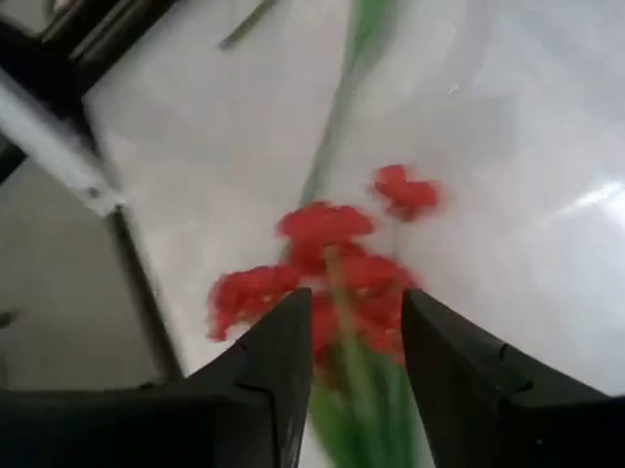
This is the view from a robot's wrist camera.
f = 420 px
How far from the camera would you say the spot at 266,190 is (centimeters)? Roughly is fine. Answer in JSON.
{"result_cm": 25}

How far from the camera would you say the spot at 564,100 is (centimeters)? Roughly is fine. Answer in JSON.
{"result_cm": 19}

How far from the camera would you say the blossoms at 332,265 is (centimeters)? Roughly is fine. Answer in JSON.
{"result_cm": 19}

How far from the camera would you say the green stems at 354,386 is (centimeters)? Roughly is fine. Answer in JSON.
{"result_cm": 18}

How far from the camera would you say the spot at 177,31 is (centimeters)? Roughly is fine. Answer in JSON.
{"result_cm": 30}

How far from the camera would you say the spot at 460,306 is (centimeters)? Roughly is fine. Answer in JSON.
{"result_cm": 19}

